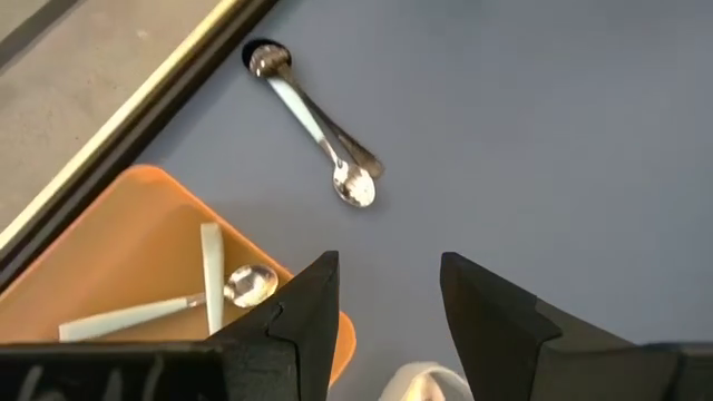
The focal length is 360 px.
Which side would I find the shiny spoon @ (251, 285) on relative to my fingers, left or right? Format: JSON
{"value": "left"}

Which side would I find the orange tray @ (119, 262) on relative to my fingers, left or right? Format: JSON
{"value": "left"}

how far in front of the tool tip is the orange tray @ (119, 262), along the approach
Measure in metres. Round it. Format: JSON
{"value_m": 0.15}

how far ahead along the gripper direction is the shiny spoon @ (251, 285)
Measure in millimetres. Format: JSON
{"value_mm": 138}

